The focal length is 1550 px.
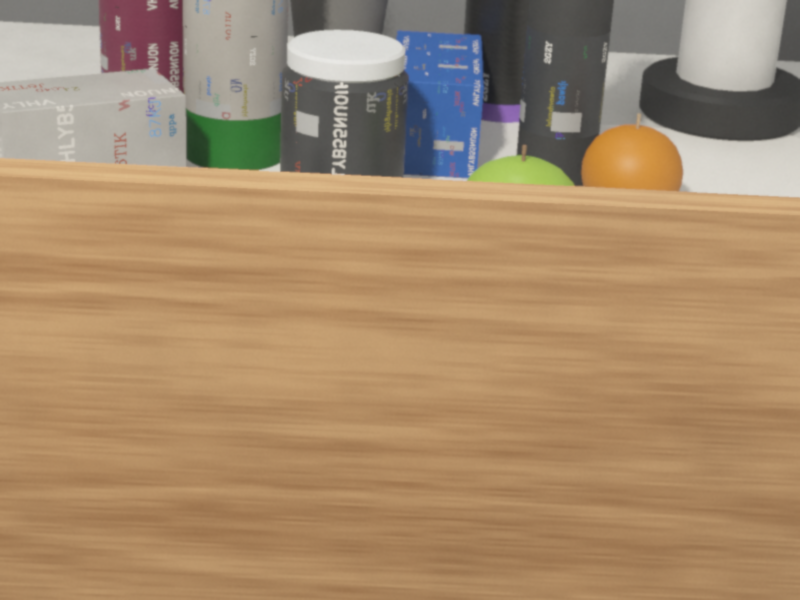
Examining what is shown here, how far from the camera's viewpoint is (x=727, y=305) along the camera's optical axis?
61.4cm

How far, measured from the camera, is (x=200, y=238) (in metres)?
0.603

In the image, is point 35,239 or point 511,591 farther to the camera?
point 511,591

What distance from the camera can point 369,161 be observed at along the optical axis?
1023mm

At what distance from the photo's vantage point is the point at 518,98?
1271mm

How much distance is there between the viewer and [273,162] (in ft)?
3.782

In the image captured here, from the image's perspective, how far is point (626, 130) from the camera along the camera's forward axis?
106.9cm

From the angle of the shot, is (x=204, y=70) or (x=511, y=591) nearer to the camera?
(x=511, y=591)

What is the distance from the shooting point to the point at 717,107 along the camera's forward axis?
4.103 feet

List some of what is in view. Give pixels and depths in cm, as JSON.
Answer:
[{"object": "jar", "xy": [344, 105], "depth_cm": 100.3}]

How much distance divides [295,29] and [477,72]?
19.5 cm

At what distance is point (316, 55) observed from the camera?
3.290ft

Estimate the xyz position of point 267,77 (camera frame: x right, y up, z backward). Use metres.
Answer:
(-0.096, 0.161, -1.120)

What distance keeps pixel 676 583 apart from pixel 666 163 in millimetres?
448

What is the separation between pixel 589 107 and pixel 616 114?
0.205 metres

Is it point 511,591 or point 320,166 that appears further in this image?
point 320,166

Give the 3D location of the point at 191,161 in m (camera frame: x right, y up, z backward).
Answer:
(-0.155, 0.103, -1.152)

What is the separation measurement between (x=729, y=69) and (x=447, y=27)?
1.421ft
